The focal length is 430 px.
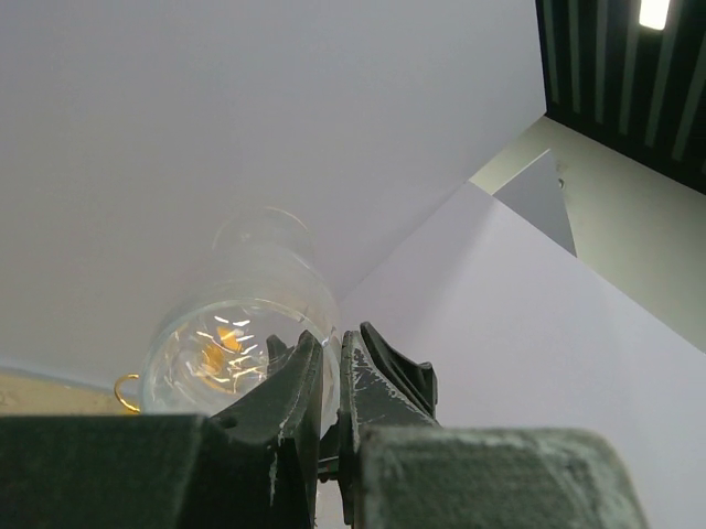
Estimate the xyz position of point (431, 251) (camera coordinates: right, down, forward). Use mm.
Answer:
(189, -42, 1108)

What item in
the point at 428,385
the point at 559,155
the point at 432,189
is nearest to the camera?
the point at 428,385

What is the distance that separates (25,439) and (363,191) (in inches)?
37.23

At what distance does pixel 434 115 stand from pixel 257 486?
3.189 feet

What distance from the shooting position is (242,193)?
79.8 centimetres

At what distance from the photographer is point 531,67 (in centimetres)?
101.0

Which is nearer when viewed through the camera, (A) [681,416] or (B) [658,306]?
(A) [681,416]

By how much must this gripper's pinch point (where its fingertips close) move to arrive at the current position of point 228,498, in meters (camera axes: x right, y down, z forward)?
(-0.003, -0.004, -0.110)

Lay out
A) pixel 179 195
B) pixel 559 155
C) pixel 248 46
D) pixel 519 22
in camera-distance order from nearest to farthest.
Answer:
pixel 248 46
pixel 179 195
pixel 519 22
pixel 559 155

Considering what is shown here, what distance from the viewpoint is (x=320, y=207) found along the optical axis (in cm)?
92.1

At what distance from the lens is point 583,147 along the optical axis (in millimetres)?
2445

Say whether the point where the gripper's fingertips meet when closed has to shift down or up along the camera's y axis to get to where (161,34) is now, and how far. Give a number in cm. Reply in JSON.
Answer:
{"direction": "up", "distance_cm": 34.3}

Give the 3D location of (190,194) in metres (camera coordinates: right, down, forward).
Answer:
(-0.293, -0.129, 0.745)

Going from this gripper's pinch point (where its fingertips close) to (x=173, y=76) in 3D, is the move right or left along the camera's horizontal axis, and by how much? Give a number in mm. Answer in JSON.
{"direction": "left", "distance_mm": 260}

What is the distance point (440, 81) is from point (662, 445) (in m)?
0.810

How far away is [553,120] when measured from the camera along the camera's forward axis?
2.619 meters

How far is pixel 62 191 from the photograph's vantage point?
634 mm

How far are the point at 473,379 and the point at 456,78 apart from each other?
647mm

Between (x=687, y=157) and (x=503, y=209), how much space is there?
164.3 centimetres

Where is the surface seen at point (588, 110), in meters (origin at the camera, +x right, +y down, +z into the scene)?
(1.280, -0.877, 2.364)

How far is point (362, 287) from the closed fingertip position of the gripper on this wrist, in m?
1.007

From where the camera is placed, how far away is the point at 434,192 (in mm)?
1101

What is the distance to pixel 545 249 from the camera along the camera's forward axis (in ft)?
3.246

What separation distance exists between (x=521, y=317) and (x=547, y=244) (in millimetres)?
188

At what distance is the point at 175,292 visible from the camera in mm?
859

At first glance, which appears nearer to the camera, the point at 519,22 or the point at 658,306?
the point at 519,22

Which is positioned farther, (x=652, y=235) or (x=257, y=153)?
(x=652, y=235)
